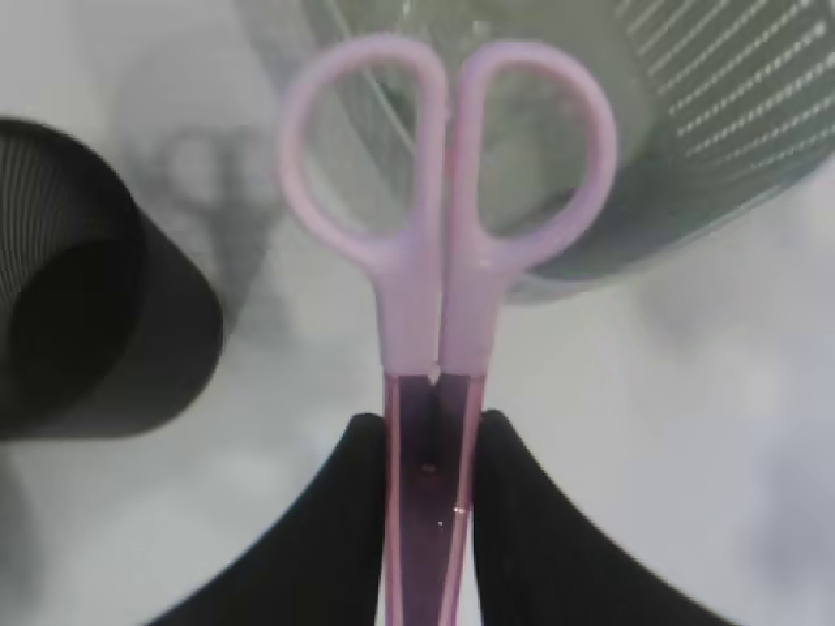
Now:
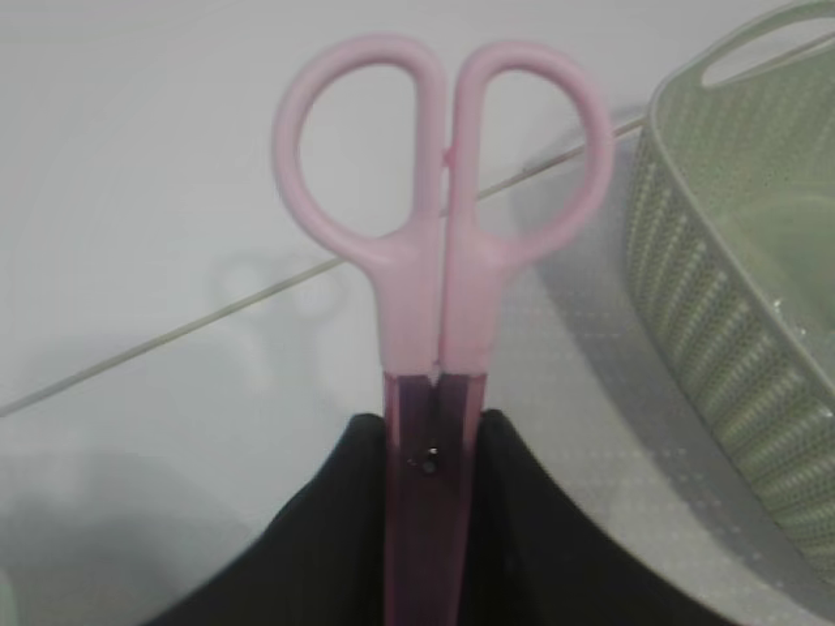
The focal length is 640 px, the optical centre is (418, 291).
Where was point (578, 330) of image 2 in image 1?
[261, 41]
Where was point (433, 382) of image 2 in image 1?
moved
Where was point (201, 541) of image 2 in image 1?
out of view
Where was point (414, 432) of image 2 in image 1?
moved
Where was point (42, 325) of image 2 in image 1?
out of view
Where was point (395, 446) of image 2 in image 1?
moved
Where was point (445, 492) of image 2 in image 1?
moved
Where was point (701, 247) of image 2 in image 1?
out of view
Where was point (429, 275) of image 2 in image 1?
moved
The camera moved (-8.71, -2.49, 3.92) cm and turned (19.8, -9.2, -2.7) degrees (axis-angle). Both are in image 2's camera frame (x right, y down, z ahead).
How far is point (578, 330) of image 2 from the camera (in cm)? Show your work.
In image 1: (261, 41)
Lens distortion: small
Without the rotation = (261, 41) rotated by (-19.8, 9.2, 2.7) degrees = (380, 273)
Parallax in x = 380 - 578 = -198 px
Pixels from centre = 380 - 418 = -38 px
Depth = (focal length * move right - pixels from centre * move ahead) / parallax = (640 * (-8.71) - (-38) * 3.92) / (-198) = (-5574.4 - (-148.96)) / (-198) = -5425.44 / (-198) = 27.4 cm
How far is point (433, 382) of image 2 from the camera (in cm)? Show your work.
In image 1: it moved, so can't triangulate
Depth by eye: about 10.8 cm
